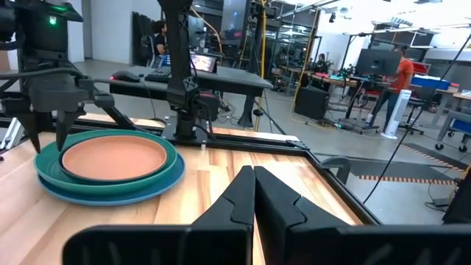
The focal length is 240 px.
Please find the distance between the orange-tan plate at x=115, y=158 and the gripper's fingertips.
A) 44 cm B) 29 cm
-> A
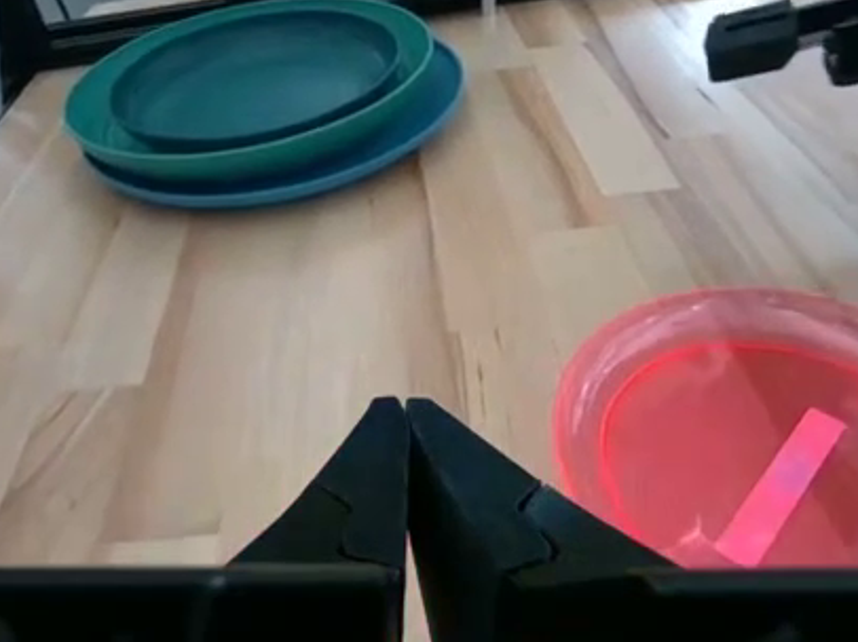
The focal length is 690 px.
Please find the distance between the green plate at x=280, y=155 and the gripper's fingertips.
A) 50 cm B) 29 cm
-> B
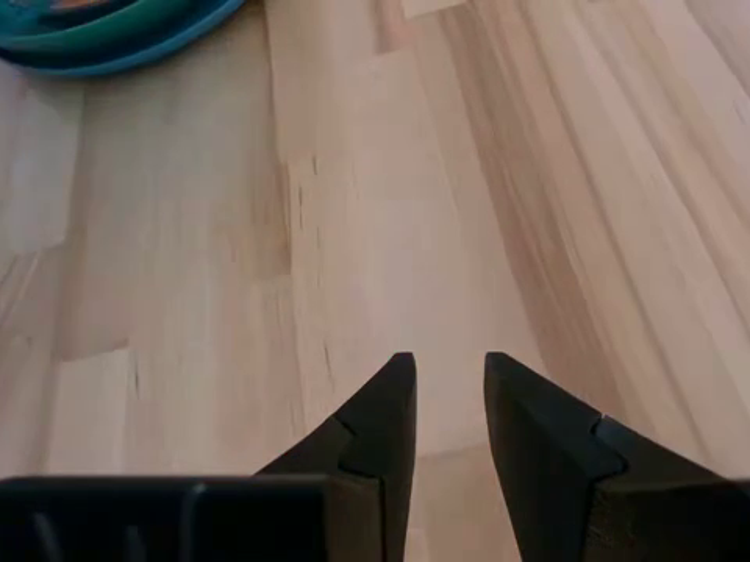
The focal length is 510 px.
Please find the distance between the teal plate at x=150, y=47 and the gripper's fingertips.
A) 20 cm B) 57 cm C) 11 cm D) 33 cm
-> D
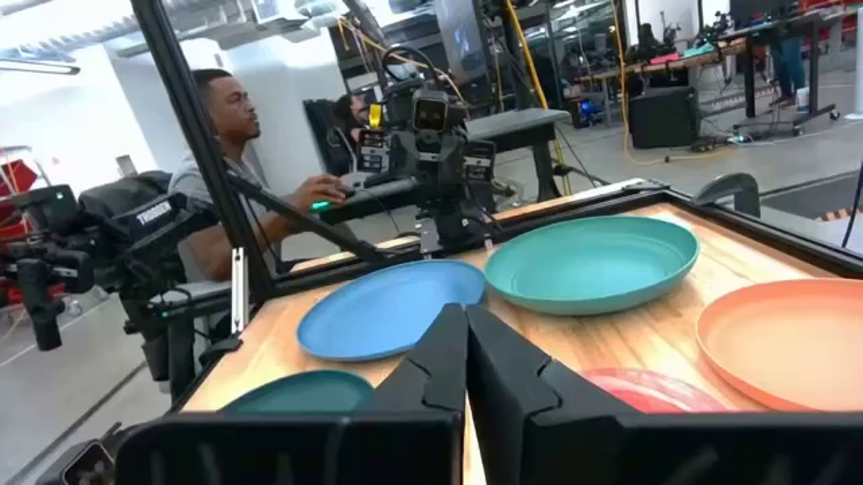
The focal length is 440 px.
Please find the distance between the orange-tan plate at x=780, y=329 and the gripper's fingertips.
A) 80 cm B) 40 cm
-> B
